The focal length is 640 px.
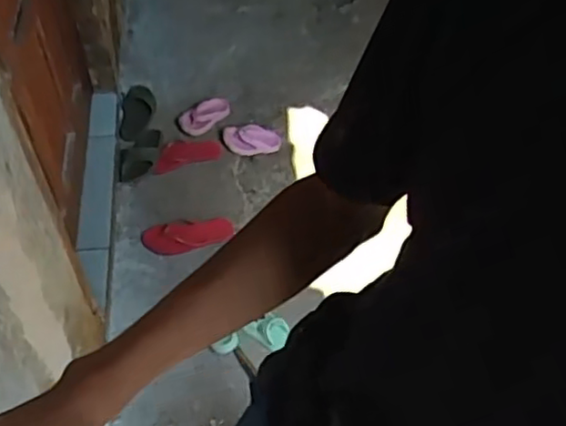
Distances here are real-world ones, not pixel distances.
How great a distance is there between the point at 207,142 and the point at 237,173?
0.463 feet

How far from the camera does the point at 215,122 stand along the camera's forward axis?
6.821ft

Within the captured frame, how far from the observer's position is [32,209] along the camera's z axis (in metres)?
1.004

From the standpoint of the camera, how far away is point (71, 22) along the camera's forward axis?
1.698 meters

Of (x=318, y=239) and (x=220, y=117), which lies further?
(x=220, y=117)

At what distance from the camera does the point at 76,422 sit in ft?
1.175

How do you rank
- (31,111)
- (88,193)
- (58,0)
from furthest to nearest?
(88,193)
(58,0)
(31,111)

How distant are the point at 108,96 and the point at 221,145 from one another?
0.410 m

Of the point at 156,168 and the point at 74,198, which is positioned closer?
the point at 74,198

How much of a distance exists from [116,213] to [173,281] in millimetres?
283

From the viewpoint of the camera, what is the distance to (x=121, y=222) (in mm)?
1799

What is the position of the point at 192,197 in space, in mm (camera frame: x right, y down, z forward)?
(-271, -45, 1915)

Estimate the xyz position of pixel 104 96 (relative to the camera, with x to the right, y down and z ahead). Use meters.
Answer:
(-0.579, -0.375, 2.066)

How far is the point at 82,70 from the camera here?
6.035 ft

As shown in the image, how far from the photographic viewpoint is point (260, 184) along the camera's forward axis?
199.8 centimetres

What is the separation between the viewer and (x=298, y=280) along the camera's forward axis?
501 millimetres

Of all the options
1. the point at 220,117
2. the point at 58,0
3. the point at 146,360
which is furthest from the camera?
the point at 220,117

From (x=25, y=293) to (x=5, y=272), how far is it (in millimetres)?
85

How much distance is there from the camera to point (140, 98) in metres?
2.136

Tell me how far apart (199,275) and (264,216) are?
0.245 ft

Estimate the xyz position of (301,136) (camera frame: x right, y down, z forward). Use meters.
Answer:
(0.062, -0.254, 2.142)

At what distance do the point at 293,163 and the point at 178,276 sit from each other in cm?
61.5

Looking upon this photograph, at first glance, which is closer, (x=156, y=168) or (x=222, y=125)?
(x=156, y=168)
